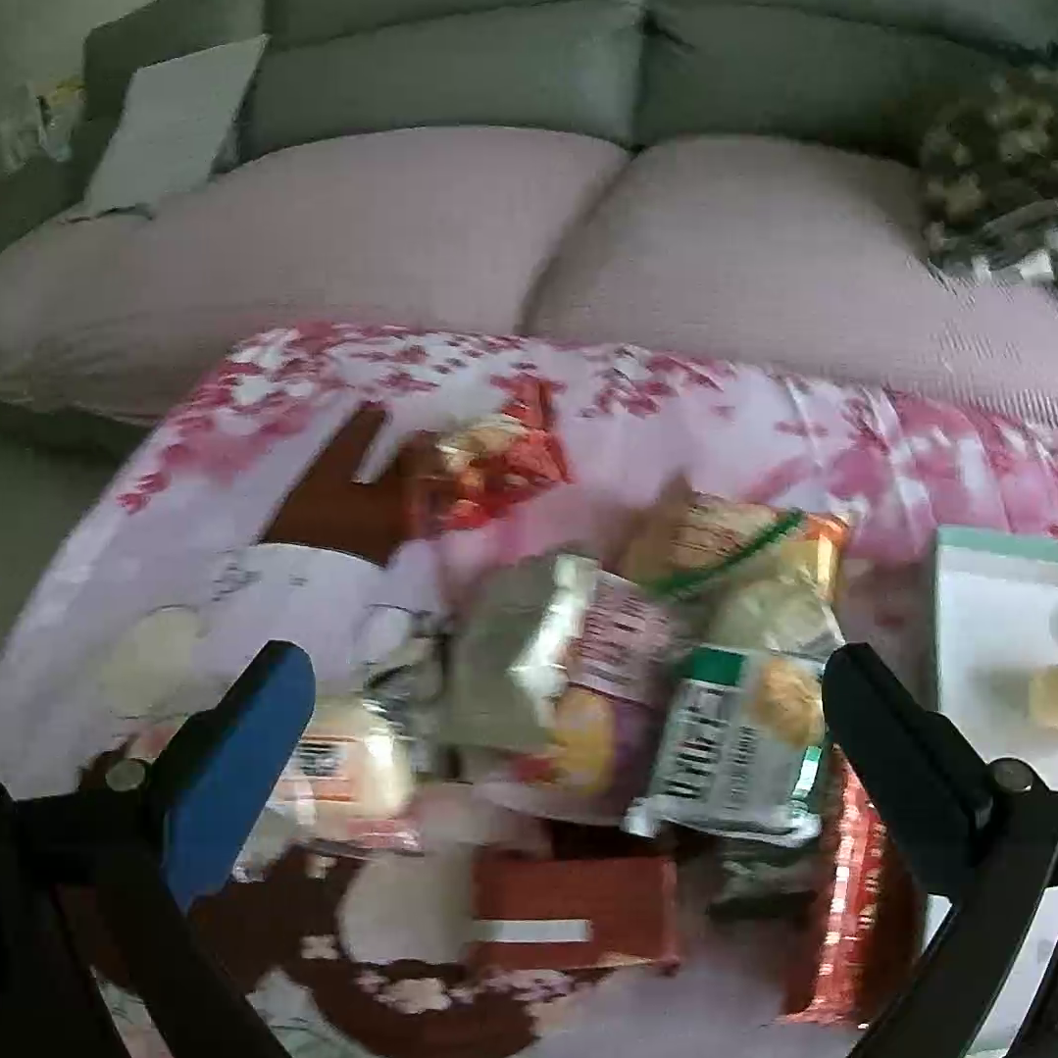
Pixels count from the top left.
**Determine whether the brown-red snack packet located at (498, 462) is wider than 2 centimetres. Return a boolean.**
true

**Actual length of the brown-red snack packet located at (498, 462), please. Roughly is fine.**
Probably 0.08 metres.

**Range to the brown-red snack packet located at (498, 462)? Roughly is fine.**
0.27 metres, roughly.

